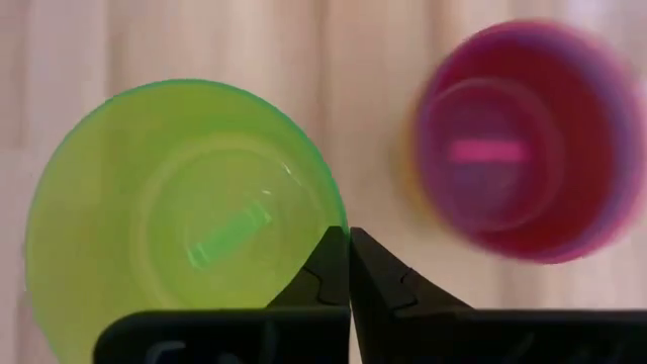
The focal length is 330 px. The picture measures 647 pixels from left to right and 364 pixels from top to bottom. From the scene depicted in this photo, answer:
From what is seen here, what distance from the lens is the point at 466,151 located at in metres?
0.200

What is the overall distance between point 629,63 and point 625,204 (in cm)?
15.2

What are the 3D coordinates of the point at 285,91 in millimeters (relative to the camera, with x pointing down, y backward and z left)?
(-60, -214, 23)

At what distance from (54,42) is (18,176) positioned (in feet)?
0.277

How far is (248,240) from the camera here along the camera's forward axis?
0.144 meters

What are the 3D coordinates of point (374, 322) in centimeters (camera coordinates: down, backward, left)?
(3.2, -7.6, -1.2)

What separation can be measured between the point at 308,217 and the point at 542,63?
0.524ft

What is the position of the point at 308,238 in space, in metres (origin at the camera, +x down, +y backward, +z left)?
(0.023, -0.142, 0.005)

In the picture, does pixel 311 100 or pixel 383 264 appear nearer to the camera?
pixel 383 264

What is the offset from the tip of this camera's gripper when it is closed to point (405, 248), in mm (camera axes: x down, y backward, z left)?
(23, -105, -45)

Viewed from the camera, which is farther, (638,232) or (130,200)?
(638,232)

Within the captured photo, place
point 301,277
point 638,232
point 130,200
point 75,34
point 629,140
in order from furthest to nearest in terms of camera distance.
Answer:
point 638,232 > point 75,34 > point 629,140 > point 130,200 > point 301,277

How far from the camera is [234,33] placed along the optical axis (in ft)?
0.701

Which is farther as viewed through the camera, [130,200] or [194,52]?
[194,52]

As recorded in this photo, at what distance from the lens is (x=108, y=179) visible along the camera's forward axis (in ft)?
0.439

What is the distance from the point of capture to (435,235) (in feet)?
0.712

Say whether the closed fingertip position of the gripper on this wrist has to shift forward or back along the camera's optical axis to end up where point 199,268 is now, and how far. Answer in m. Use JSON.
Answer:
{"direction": "forward", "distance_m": 0.033}

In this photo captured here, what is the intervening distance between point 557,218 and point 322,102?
6.02 inches

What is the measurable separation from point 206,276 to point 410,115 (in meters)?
0.161

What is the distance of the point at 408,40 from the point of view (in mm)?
226

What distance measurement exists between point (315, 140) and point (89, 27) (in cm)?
15.9

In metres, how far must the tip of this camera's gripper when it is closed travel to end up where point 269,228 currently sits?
0.048

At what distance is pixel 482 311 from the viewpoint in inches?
1.45

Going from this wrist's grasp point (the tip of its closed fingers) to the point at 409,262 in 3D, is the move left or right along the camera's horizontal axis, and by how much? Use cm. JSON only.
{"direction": "right", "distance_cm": 4.7}

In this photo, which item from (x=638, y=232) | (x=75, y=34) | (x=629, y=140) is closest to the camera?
(x=629, y=140)

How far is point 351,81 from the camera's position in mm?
219

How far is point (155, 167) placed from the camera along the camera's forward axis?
0.139 metres
